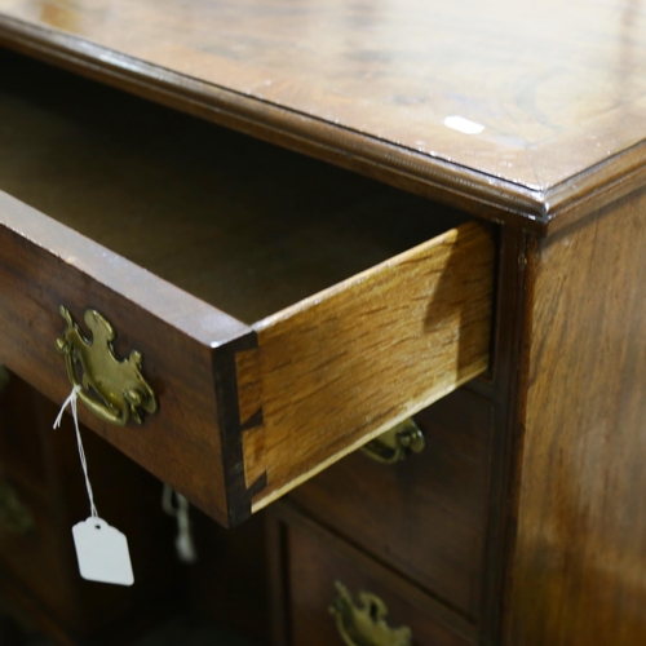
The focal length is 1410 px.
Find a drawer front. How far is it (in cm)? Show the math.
Pixel: (420, 500)
Edge pixels: (379, 557), (490, 402)
Apparent span = sqrt((490 - 379)^2 + (557 - 402)^2) = 191 px
Actual span: about 12.1 cm
Depth = focal length * actual span / apparent span = 1410 * 12.1 / 191 = 89.3 cm
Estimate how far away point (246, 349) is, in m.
0.662
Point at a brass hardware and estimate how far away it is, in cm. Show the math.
Pixel: (105, 371)
Edge pixels: (61, 305), (140, 423)
Apparent span = sqrt((140 - 61)^2 + (423 - 305)^2) = 142 px
Actual span: about 7.3 cm
Depth = focal length * actual span / apparent span = 1410 * 7.3 / 142 = 72.5 cm
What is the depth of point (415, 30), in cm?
95.1
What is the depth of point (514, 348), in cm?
77.5
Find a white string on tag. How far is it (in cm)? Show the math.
Pixel: (96, 530)
Edge pixels: (72, 388), (111, 582)
Apparent span = sqrt((111 - 72)^2 + (582 - 388)^2) = 198 px
Actual span: about 11.7 cm
Depth = focal length * actual span / apparent span = 1410 * 11.7 / 198 = 83.3 cm
